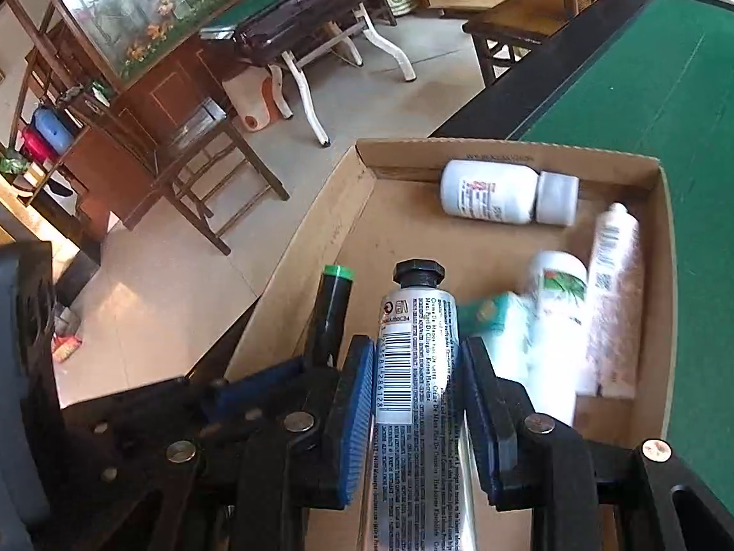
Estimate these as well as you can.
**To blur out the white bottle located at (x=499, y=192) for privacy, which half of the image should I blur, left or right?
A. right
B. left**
A

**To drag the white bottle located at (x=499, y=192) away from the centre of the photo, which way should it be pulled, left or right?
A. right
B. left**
A

